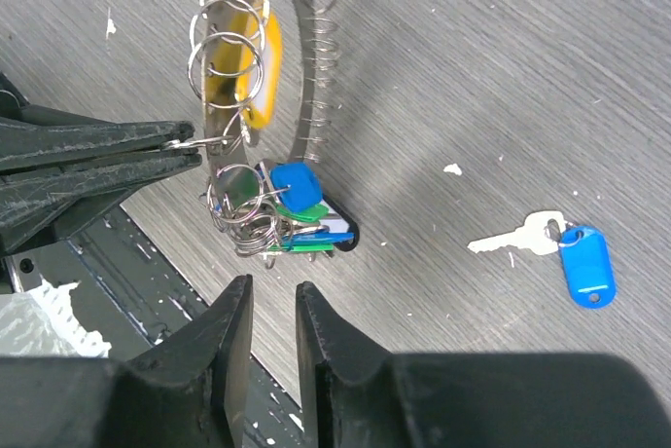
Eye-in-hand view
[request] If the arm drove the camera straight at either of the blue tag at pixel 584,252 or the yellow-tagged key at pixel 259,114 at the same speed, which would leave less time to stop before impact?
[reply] The yellow-tagged key
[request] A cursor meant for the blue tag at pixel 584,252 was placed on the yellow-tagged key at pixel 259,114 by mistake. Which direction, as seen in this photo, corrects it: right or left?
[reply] Right
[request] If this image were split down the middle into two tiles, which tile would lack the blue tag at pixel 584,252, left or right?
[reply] Left
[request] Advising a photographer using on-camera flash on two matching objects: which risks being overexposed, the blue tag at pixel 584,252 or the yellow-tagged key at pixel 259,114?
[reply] The yellow-tagged key
